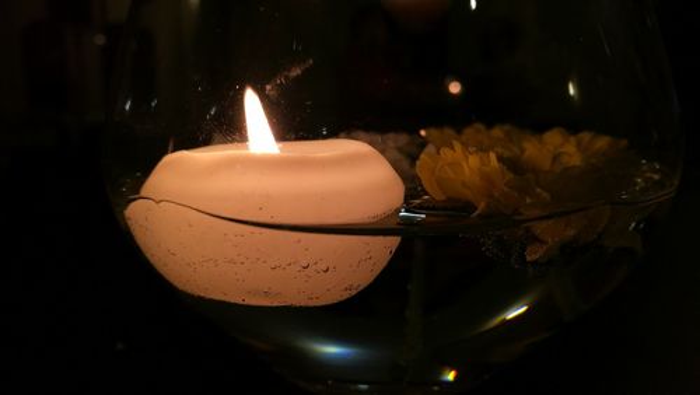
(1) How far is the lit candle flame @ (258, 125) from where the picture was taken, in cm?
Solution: It's about 21.9 centimetres away.
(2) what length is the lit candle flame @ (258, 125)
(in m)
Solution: Around 0.012 metres, longest side.
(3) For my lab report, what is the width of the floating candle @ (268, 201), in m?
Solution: 0.048 metres wide.
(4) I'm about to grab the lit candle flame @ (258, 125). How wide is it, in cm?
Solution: Looks like 0.4 centimetres.
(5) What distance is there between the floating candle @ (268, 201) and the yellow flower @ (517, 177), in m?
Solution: Around 0.043 metres, point to point.
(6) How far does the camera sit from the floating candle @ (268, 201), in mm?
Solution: It's roughly 202 millimetres from the lens.
